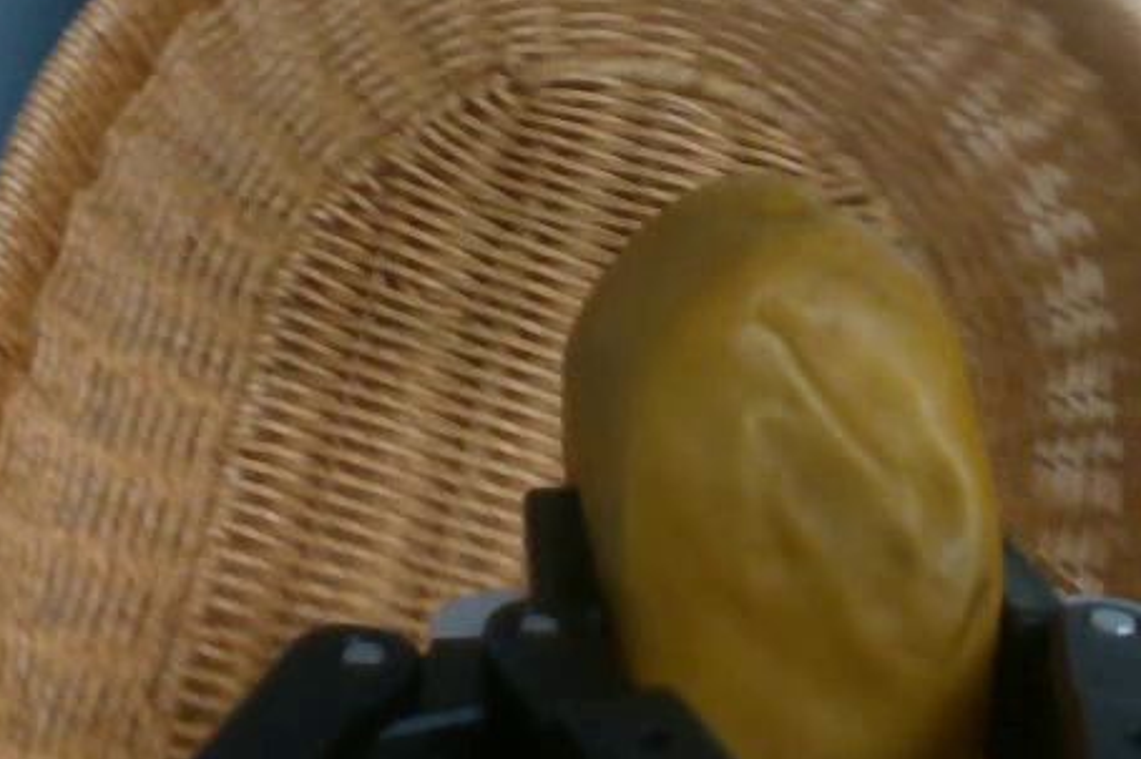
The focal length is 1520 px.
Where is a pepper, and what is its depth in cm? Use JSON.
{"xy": [802, 486], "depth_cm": 14.1}
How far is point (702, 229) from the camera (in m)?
0.161
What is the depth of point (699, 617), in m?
0.142
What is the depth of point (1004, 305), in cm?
37.0
